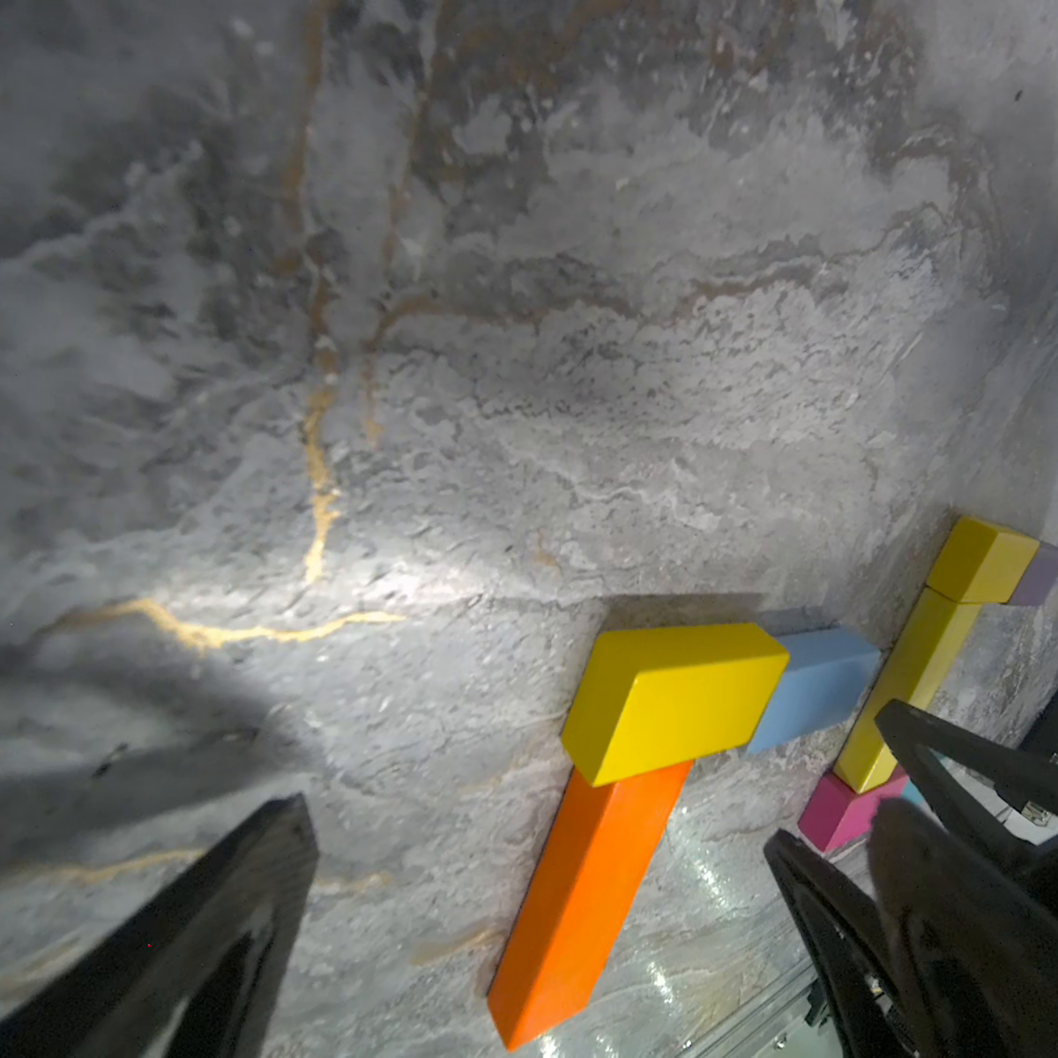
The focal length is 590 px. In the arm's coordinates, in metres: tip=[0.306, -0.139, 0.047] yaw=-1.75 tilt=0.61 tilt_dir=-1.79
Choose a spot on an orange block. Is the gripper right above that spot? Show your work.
Orange block: at (587, 902)
Where the gripper would land: (487, 688)
Offset right in the image ≈ 0.017 m
Offset up in the image ≈ -0.074 m
Image right, in the arm's axes = (cos(yaw), sin(yaw)) = (cos(-1.75), sin(-1.75)) = (-0.178, -0.984)
Image up, in the arm's axes = (-sin(yaw), cos(yaw)) = (0.984, -0.178)
Move = offset right * image right + offset up * image up = 0.017 * (-0.178, -0.984) + (-0.074) * (0.984, -0.178) = (-0.076, -0.004) m
New position = tip + move = (0.306, -0.139) + (-0.076, -0.004) = (0.230, -0.143) m
Distance to move = sqrt((-0.076)^2 + (-0.004)^2) = 0.076 m
Lined up (within 0.02 m)? 0.076 >= 0.02, so no
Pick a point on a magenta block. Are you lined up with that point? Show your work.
Magenta block: at (846, 809)
Where the gripper would land: (487, 688)
Offset right in the image ≈ 0.153 m
Offset up in the image ≈ -0.142 m
Image right, in the arm's axes = (cos(yaw), sin(yaw)) = (cos(-1.75), sin(-1.75)) = (-0.178, -0.984)
Image up, in the arm's axes = (-sin(yaw), cos(yaw)) = (0.984, -0.178)
Move = offset right * image right + offset up * image up = 0.153 * (-0.178, -0.984) + (-0.142) * (0.984, -0.178) = (-0.167, -0.125) m
New position = tip + move = (0.306, -0.139) + (-0.167, -0.125) = (0.139, -0.264) m
Distance to move = sqrt((-0.167)^2 + (-0.125)^2) = 0.209 m
Lined up (within 0.02 m)? 0.209 >= 0.02, so no
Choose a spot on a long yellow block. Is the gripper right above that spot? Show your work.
Long yellow block: at (911, 686)
Where the gripper would land: (487, 688)
Offset right in the image ≈ 0.179 m
Offset up in the image ≈ -0.090 m
Image right, in the arm's axes = (cos(yaw), sin(yaw)) = (cos(-1.75), sin(-1.75)) = (-0.178, -0.984)
Image up, in the arm's axes = (-sin(yaw), cos(yaw)) = (0.984, -0.178)
Move = offset right * image right + offset up * image up = 0.179 * (-0.178, -0.984) + (-0.090) * (0.984, -0.178) = (-0.120, -0.160) m
New position = tip + move = (0.306, -0.139) + (-0.120, -0.160) = (0.186, -0.299) m
Distance to move = sqrt((-0.120)^2 + (-0.160)^2) = 0.200 m
Lined up (within 0.02 m)? 0.200 >= 0.02, so no
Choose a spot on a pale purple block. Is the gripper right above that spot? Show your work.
Pale purple block: at (1044, 578)
Where the gripper would land: (487, 688)
Offset right in the image ≈ 0.287 m
Offset up in the image ≈ -0.080 m (as if seen from straight overhead; perspective puts the point's pixel above the landing spot)
Image right, in the arm's axes = (cos(yaw), sin(yaw)) = (cos(-1.75), sin(-1.75)) = (-0.178, -0.984)
Image up, in the arm's axes = (-sin(yaw), cos(yaw)) = (0.984, -0.178)
Move = offset right * image right + offset up * image up = 0.287 * (-0.178, -0.984) + (-0.080) * (0.984, -0.178) = (-0.130, -0.268) m
New position = tip + move = (0.306, -0.139) + (-0.130, -0.268) = (0.176, -0.407) m
Distance to move = sqrt((-0.130)^2 + (-0.268)^2) = 0.298 m
Lined up (within 0.02 m)? 0.298 >= 0.02, so no
